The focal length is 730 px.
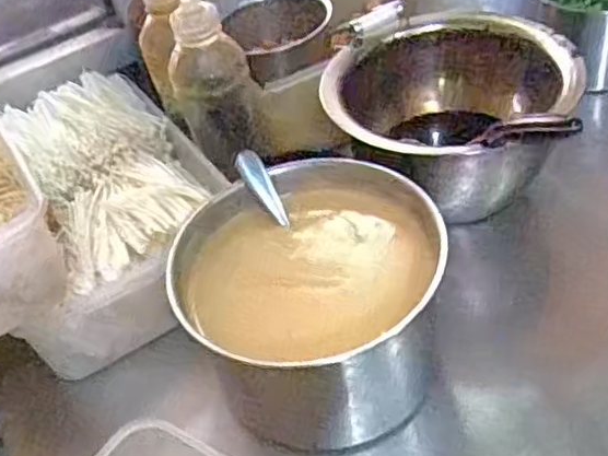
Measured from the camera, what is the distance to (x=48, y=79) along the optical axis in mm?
777

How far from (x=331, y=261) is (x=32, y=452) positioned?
0.289 meters

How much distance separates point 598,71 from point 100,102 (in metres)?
0.526

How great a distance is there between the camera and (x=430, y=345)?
22.62 inches

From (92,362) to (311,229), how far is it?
0.703 ft

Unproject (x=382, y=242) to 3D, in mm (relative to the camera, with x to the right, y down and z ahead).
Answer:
(60, 11, 569)

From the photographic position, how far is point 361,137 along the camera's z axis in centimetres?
64.0

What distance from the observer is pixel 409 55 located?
68.8cm

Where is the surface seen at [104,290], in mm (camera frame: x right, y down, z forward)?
(-156, 49, 570)

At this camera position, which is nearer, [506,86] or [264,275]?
[264,275]

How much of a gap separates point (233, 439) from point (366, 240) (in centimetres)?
18.1

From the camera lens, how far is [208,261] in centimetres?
55.4

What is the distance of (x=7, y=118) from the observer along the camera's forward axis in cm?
70.6

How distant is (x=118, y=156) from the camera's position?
69.5 centimetres

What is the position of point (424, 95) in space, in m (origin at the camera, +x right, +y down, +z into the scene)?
(0.113, -0.124, 0.684)

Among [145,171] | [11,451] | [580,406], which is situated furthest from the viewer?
[145,171]

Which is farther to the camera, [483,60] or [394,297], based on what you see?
[483,60]

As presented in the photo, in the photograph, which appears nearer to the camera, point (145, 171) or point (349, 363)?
point (349, 363)

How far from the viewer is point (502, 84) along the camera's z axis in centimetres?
66.1

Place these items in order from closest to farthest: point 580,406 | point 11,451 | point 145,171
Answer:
point 580,406, point 11,451, point 145,171

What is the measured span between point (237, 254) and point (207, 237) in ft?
0.088

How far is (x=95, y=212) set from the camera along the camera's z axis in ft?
2.090

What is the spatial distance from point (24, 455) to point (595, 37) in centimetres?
66.6
